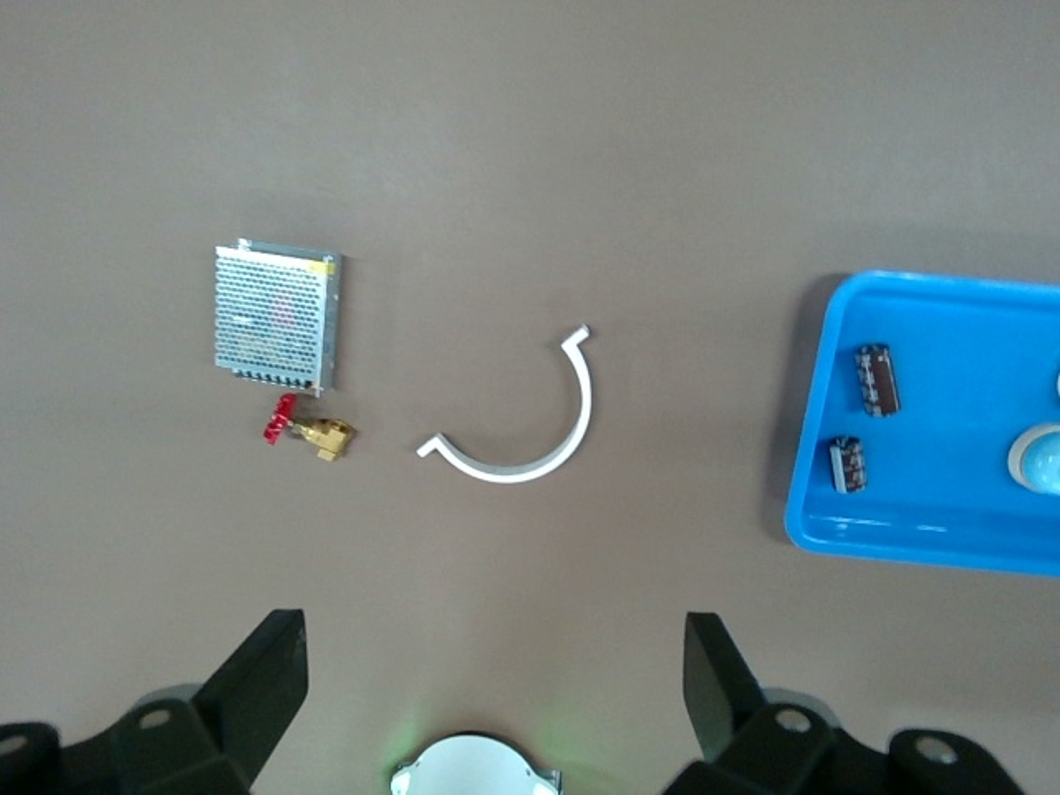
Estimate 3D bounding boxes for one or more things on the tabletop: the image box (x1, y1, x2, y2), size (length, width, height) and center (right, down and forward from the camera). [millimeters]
1. brass valve: [263, 393, 356, 462], [74, 42, 41], [-210, 31, 619] mm
2. white curved plastic part: [417, 325, 591, 484], [192, 94, 26], [-2, 26, 610] mm

